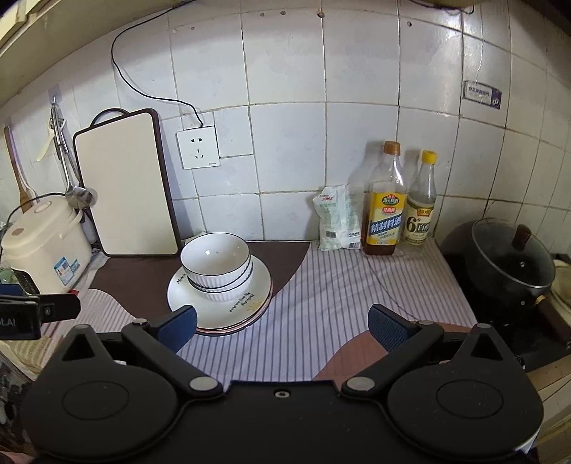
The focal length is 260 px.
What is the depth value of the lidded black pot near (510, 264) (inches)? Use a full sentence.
The lidded black pot near (510, 264) has a depth from the camera of 15.1 inches.
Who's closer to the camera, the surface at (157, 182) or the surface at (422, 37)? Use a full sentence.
From the camera's viewpoint, the closer of the surface at (157, 182) and the surface at (422, 37) is the surface at (422, 37).
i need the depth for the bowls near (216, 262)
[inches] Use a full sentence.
The bowls near (216, 262) appears at a camera distance of 17.2 inches.
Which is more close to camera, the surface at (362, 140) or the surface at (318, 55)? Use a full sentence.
Comparing the surface at (362, 140) with the surface at (318, 55), the nearer to the camera is the surface at (318, 55).
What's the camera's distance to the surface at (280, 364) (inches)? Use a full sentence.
Relative to the camera, the surface at (280, 364) sits at a depth of 14.9 inches.
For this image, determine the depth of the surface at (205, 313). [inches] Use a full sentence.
The distance from the camera to the surface at (205, 313) is 17.1 inches.
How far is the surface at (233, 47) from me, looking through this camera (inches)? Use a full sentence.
The estimated depth of the surface at (233, 47) from the camera is 15.7 inches.
